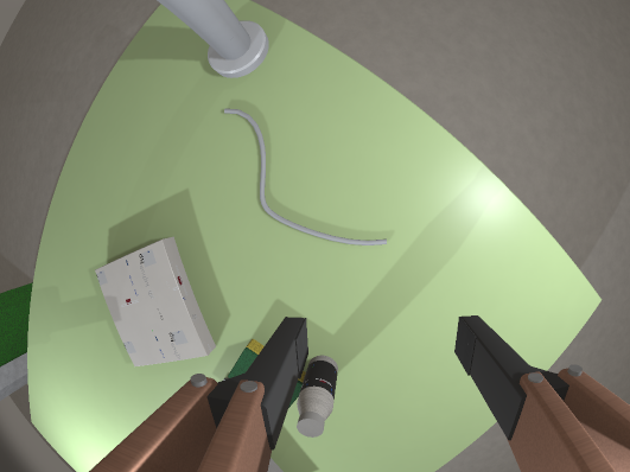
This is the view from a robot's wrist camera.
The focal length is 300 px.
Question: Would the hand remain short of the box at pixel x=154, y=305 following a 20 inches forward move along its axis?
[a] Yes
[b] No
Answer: [b]

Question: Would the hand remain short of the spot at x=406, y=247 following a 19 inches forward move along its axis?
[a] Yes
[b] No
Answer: [b]

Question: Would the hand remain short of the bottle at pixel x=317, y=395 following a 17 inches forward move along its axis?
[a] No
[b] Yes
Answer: [a]

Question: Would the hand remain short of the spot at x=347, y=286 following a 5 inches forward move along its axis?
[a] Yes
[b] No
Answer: [a]

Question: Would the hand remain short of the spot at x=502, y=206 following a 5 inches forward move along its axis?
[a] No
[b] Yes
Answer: [b]

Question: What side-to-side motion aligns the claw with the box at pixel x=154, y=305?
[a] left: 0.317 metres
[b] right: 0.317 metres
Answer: [a]

